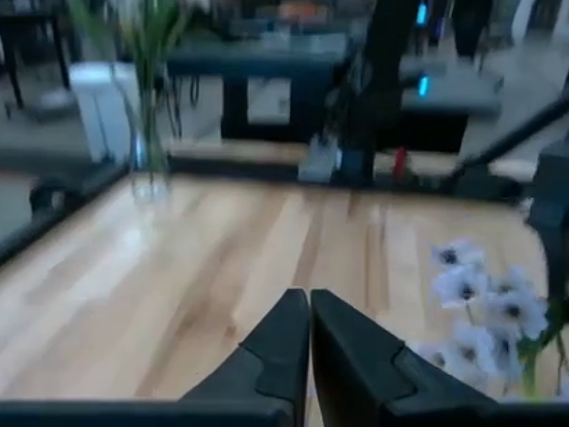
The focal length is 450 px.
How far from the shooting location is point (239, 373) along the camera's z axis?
0.210 ft

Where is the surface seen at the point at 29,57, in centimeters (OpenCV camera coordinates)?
(-256.8, -157.2, 444.3)

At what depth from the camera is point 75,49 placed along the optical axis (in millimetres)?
4412

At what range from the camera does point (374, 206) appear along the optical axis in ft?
2.051

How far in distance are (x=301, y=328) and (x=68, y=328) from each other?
1.230ft

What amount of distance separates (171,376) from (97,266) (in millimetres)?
193

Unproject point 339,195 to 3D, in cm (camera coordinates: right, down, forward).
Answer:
(7.9, -2.6, 65.7)

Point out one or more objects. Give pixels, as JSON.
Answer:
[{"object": "blossoms", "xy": [488, 301]}]

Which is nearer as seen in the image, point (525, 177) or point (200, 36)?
point (525, 177)

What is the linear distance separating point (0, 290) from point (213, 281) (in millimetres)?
214

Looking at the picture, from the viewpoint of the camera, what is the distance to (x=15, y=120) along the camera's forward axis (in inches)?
156.17

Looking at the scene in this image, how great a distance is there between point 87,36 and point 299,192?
33.8 cm

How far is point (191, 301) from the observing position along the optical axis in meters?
0.427

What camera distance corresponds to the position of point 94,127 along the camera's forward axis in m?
3.059

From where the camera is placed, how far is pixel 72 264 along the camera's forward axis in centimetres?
48.2

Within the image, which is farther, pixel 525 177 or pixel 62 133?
pixel 62 133

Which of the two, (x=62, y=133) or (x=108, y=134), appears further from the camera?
(x=62, y=133)

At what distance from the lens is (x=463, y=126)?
96.0cm
